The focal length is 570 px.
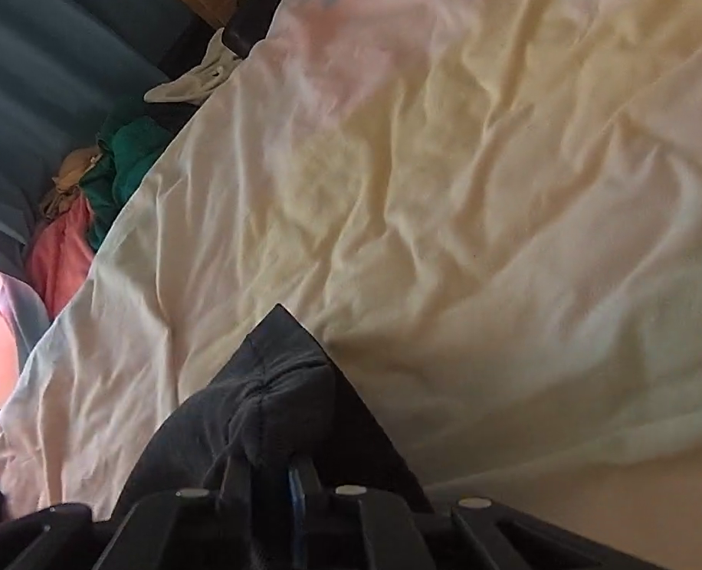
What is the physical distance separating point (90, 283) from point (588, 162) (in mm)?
549

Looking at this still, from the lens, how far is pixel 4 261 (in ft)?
3.979

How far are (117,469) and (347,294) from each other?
215 millimetres

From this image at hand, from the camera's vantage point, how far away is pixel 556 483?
0.559 ft

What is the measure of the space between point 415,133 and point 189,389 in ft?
0.754

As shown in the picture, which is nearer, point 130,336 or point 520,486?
point 520,486

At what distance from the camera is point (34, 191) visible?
137.1 cm

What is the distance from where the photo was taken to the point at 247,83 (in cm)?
62.1

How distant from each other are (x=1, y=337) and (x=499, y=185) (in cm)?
133.7

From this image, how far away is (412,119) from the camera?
0.386 metres

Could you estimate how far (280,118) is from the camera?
0.521 meters

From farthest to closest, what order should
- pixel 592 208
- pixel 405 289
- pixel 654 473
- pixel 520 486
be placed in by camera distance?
pixel 405 289 > pixel 592 208 > pixel 520 486 > pixel 654 473

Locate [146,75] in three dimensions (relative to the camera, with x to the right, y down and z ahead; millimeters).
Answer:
(-555, -605, 1471)

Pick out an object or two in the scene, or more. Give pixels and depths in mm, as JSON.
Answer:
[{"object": "bed", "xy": [521, 178], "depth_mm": 285}]

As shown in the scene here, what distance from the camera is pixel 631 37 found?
0.259 meters

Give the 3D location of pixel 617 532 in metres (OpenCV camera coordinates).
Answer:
(0.082, 0.070, 0.146)

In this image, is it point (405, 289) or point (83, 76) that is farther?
point (83, 76)

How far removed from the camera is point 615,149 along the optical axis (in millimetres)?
242
